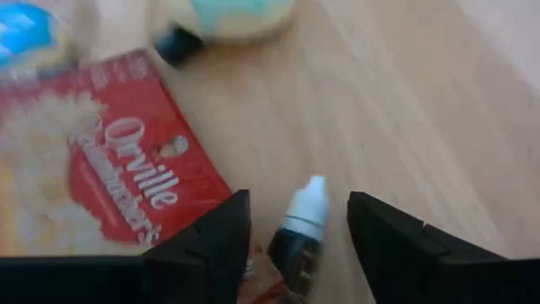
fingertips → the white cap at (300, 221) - 1 cm
